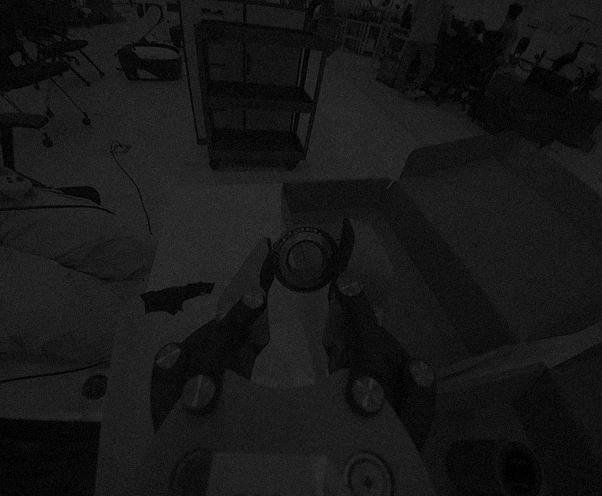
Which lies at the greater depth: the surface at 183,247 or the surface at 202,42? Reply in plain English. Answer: Given the surface at 183,247 and the surface at 202,42, the farther one from the lens is the surface at 202,42.
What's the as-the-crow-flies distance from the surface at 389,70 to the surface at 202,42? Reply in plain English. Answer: The real-world distance between the surface at 389,70 and the surface at 202,42 is approximately 314.9 cm.
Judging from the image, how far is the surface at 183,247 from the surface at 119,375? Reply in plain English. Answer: The distance of the surface at 183,247 from the surface at 119,375 is about 21.9 cm.
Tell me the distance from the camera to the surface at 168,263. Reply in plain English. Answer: From where the picture was taken, the surface at 168,263 is about 33.7 cm away.
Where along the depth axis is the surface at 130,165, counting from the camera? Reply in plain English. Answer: The surface at 130,165 has a depth from the camera of 137.8 cm.
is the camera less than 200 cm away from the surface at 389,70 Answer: No
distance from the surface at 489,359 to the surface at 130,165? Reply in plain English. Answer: The surface at 489,359 and the surface at 130,165 sit about 179.5 cm from each other.
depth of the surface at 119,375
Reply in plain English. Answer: In camera coordinates, the surface at 119,375 has a depth of 16.7 cm.
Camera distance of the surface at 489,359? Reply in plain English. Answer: The surface at 489,359 lies at roughly 22.3 cm from the camera.
